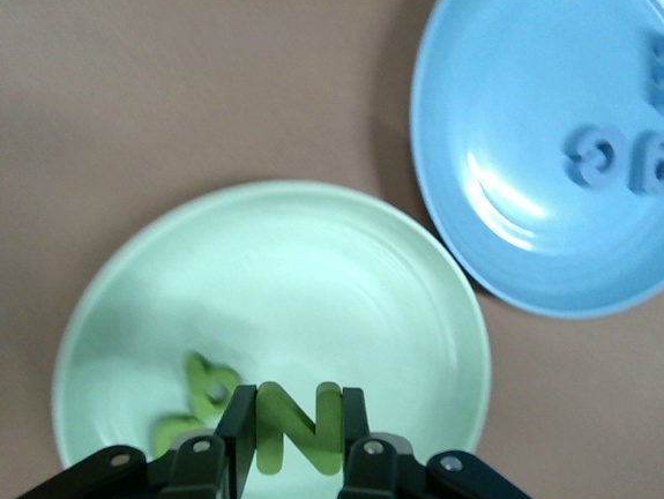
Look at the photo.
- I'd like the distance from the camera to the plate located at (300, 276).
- 21.9 cm
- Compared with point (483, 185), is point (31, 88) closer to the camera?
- yep
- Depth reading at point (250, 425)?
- 14.4 cm
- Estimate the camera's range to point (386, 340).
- 23.4 cm
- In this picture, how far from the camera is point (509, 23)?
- 22.3 cm
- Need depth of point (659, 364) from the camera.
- 28.7 cm
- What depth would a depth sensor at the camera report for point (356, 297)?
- 22.7 cm
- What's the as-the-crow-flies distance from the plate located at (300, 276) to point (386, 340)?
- 5.8 cm
